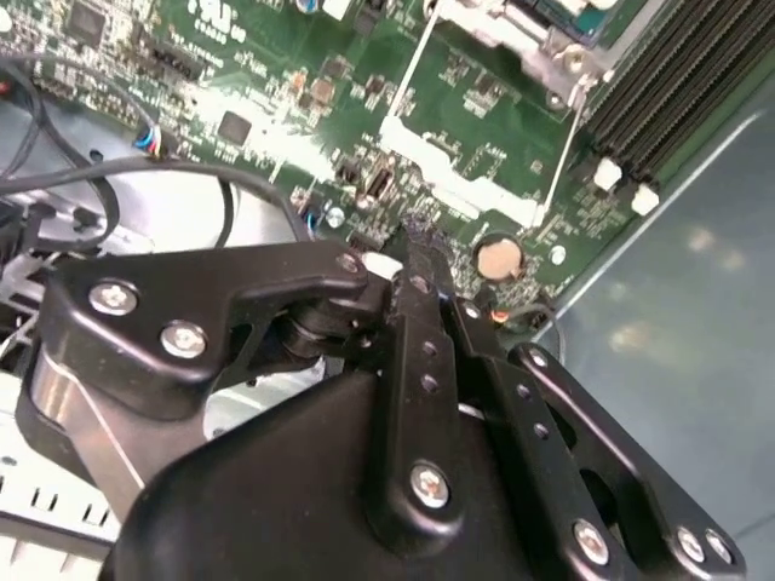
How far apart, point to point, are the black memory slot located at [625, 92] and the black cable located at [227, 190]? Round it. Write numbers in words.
sixteen centimetres
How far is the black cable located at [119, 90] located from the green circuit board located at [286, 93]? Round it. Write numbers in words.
six centimetres
